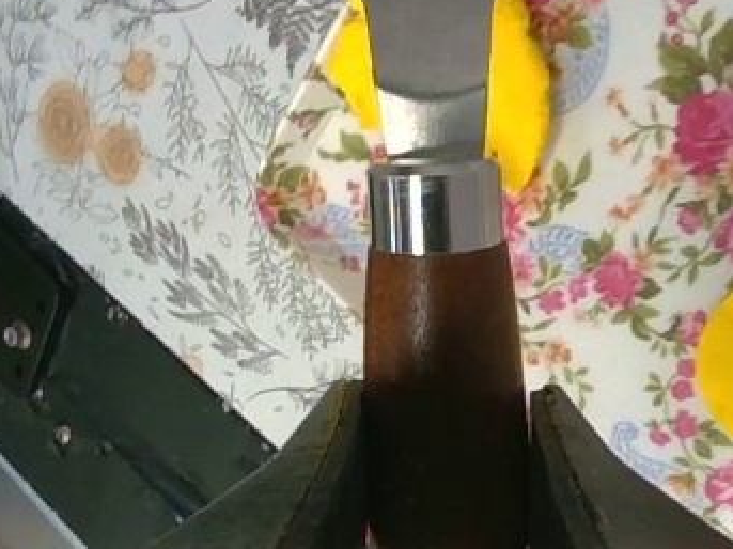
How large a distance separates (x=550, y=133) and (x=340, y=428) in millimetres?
211

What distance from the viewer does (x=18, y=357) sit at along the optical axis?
0.483 meters

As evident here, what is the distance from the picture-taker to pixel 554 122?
1.009 ft

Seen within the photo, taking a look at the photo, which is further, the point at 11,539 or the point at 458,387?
the point at 11,539

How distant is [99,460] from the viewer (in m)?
0.460

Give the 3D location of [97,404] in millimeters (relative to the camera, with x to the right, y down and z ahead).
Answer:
(-129, 63, 459)

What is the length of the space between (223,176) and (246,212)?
20mm

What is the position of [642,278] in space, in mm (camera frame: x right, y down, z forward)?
(90, 1, 295)

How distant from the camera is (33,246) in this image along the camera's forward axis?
478 millimetres

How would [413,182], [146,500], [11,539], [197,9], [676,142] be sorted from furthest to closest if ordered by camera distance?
[11,539], [146,500], [197,9], [676,142], [413,182]

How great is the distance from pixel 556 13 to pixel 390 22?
0.192 metres

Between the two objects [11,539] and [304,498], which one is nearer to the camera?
[304,498]

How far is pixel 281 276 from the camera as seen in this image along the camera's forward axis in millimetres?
388

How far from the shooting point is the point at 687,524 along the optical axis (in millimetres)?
84

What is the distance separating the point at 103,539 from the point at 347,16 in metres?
0.284

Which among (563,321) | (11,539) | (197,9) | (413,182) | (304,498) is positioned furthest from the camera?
(11,539)

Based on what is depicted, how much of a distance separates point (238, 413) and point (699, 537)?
342mm

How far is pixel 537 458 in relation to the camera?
116 mm

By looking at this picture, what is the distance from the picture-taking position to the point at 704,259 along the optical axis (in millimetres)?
282

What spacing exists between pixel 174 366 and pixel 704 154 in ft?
0.838

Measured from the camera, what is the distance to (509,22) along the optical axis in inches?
11.88

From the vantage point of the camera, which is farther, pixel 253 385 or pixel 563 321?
pixel 253 385

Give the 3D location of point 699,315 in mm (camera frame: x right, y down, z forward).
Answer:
(106, 13, 284)
